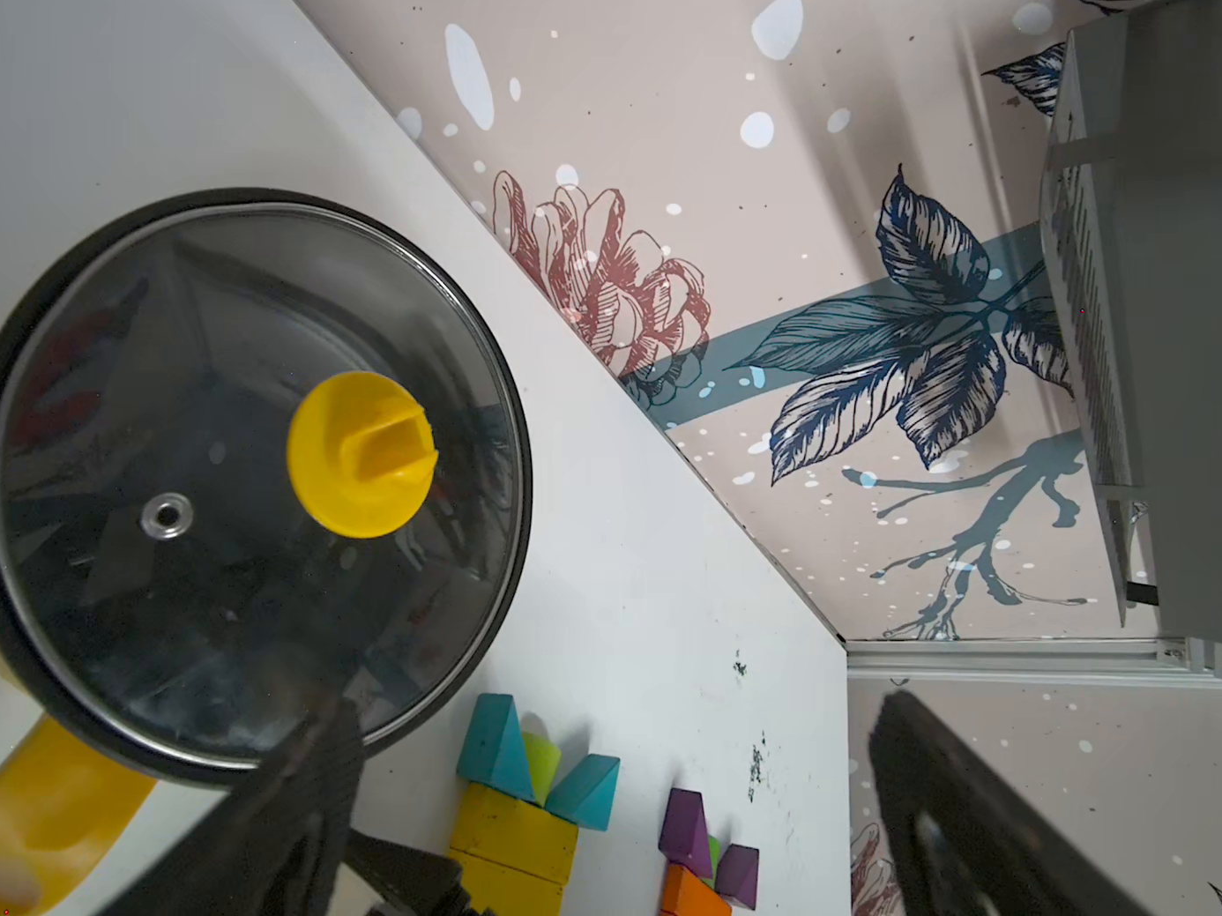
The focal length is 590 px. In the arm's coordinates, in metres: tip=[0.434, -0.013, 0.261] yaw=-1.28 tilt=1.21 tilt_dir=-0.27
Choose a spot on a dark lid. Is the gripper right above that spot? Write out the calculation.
Dark lid: at (175, 605)
Spot straight below the gripper: (250, 708)
Error right in the picture ≈ -0.025 m
Error up in the picture ≈ 0.022 m
Picture right, in the arm's axes = (cos(yaw), sin(yaw)) = (cos(-1.28), sin(-1.28)) = (0.287, -0.958)
Picture up, in the arm's axes = (-sin(yaw), cos(yaw)) = (0.958, 0.287)
Move = error right × picture right + error up × picture up = -0.025 × (0.287, -0.958) + 0.022 × (0.958, 0.287) = (0.014, 0.030) m
Goal = tip + move = (0.434, -0.013) + (0.014, 0.030) = (0.448, 0.017) m
Distance to move = √(0.014² + 0.030²) = 0.033 m
Lined up (within 0.02 m)? 0.033 ≥ 0.02, so no
